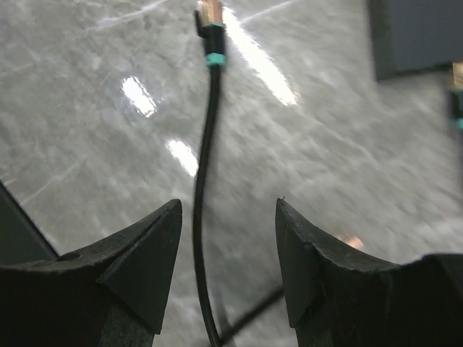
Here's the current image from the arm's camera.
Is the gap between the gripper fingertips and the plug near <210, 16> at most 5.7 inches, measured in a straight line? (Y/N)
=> Y.
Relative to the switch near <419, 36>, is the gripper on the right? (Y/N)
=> N.
